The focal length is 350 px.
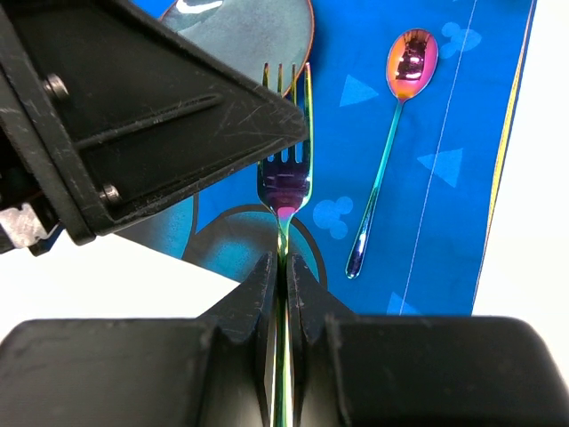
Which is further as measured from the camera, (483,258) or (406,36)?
(406,36)

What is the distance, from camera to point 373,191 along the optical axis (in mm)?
279

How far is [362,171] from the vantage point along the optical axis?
0.941ft

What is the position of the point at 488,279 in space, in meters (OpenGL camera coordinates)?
(0.140, -0.046, -0.235)

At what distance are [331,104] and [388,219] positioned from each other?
0.381 ft

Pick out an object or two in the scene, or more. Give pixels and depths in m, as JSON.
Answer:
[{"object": "blue Mickey mat", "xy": [444, 223], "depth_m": 0.253}, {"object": "fork", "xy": [284, 182], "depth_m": 0.148}]

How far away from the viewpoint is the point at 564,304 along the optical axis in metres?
0.22

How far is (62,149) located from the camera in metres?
0.08

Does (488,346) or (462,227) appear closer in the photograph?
(488,346)

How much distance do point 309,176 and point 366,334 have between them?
0.12 meters

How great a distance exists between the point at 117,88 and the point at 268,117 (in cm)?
4.9

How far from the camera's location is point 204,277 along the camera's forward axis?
1.038ft

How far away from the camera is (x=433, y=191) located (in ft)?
0.86

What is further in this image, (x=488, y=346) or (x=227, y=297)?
(x=227, y=297)

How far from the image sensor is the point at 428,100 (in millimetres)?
282

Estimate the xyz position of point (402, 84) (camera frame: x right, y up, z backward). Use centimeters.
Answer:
(9.9, 10.4, -28.4)

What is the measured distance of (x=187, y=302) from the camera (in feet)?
1.04

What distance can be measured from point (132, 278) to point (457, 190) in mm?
304
